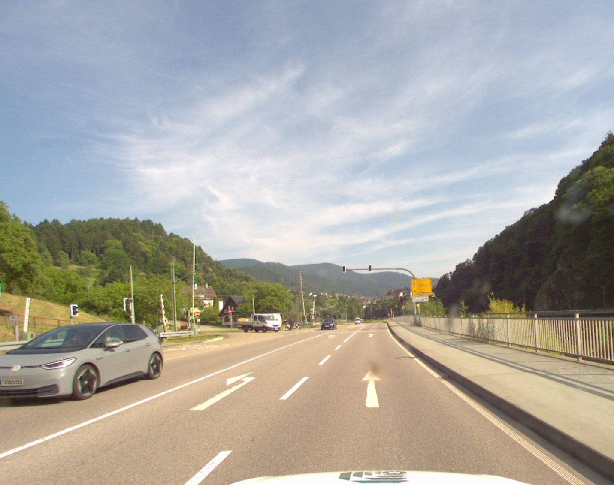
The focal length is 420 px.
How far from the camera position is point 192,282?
5105 cm

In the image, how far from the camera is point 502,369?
8.78 m

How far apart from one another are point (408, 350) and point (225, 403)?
40.1 feet

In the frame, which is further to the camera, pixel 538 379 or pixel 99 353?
pixel 99 353

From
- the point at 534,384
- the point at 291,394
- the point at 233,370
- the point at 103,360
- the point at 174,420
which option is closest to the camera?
the point at 174,420

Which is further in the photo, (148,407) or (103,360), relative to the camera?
(103,360)

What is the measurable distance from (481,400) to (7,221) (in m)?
39.9

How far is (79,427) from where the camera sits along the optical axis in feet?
20.6

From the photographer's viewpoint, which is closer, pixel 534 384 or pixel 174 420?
pixel 174 420

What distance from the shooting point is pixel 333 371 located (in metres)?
11.6

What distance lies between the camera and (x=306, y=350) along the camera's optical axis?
20.4 metres

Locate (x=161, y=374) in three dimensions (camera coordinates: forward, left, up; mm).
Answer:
(11687, 3921, -3619)

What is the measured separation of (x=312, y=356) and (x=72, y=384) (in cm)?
920

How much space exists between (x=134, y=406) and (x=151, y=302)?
80653 mm

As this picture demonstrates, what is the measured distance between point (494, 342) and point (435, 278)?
2850 cm

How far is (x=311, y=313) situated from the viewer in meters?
67.2

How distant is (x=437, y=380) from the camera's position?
30.0 ft

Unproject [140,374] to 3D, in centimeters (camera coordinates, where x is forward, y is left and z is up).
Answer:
(1069, 409, -328)

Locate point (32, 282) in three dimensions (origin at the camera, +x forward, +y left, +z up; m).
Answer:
(34.86, 20.38, -3.33)

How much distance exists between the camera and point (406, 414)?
6.04 metres

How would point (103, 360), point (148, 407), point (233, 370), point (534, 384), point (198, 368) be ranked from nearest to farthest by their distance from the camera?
point (534, 384)
point (148, 407)
point (103, 360)
point (233, 370)
point (198, 368)

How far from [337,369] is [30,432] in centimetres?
783

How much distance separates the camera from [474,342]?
1693 centimetres
